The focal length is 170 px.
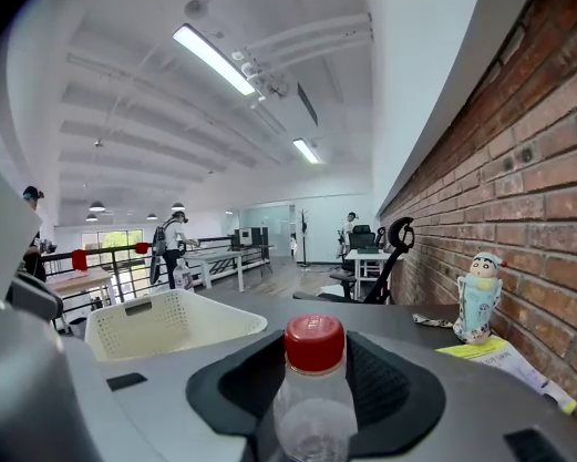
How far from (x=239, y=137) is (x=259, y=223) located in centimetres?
287.2

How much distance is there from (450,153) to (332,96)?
2.59 metres

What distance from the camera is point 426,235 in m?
0.82

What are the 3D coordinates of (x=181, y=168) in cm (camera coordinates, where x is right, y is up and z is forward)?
(-367.8, 214.0, 528.2)

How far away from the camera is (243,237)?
4314 millimetres

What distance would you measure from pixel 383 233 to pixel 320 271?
6.192 ft

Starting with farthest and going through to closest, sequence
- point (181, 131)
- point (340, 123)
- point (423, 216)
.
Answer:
1. point (181, 131)
2. point (340, 123)
3. point (423, 216)

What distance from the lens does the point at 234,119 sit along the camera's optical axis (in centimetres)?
328.7

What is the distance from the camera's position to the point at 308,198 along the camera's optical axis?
5.23 m

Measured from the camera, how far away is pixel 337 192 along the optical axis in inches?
189.28

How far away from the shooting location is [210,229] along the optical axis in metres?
6.12

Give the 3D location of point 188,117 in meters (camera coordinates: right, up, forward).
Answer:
(-2.235, 2.484, 3.187)

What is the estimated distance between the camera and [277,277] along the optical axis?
397.7cm

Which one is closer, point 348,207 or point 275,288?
point 275,288

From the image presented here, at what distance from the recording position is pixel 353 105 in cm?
239.3

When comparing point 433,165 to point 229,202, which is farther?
point 229,202

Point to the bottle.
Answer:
[315, 401]

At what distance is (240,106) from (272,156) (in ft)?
6.98
